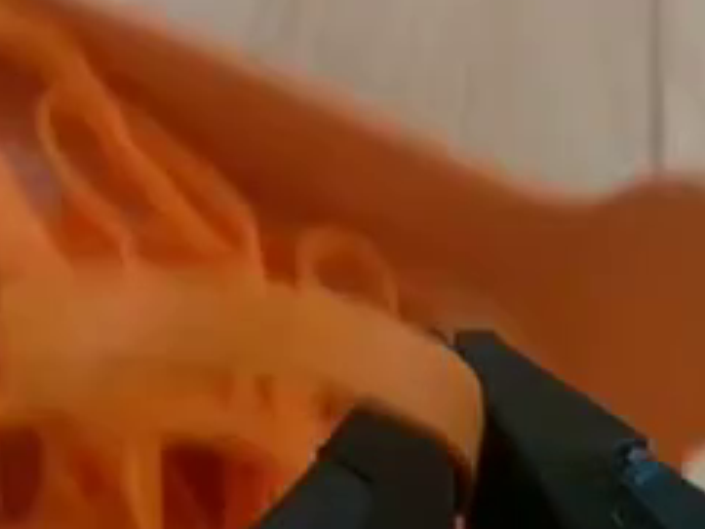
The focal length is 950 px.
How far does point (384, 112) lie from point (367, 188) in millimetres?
42

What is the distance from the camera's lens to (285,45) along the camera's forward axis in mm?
185

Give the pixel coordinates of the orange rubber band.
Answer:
(399, 369)

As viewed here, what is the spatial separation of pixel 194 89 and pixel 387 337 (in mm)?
58

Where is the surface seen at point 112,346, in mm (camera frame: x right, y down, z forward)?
(-26, 9, 104)

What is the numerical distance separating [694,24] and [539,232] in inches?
4.37

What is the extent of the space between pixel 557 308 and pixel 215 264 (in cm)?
6.2

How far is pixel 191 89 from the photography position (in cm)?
14.0

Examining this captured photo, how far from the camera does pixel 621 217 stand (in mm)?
145

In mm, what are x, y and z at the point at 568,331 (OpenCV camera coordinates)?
(37, 11, 163)

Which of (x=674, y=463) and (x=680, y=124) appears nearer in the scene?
(x=674, y=463)

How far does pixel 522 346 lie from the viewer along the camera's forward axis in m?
0.17

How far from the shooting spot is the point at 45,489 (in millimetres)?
123

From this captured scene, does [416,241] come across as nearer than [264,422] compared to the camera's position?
No

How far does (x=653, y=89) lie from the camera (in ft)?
0.72

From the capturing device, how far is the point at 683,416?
14.7 centimetres

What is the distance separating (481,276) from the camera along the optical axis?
0.17m

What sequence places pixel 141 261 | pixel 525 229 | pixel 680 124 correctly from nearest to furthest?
pixel 141 261 < pixel 525 229 < pixel 680 124
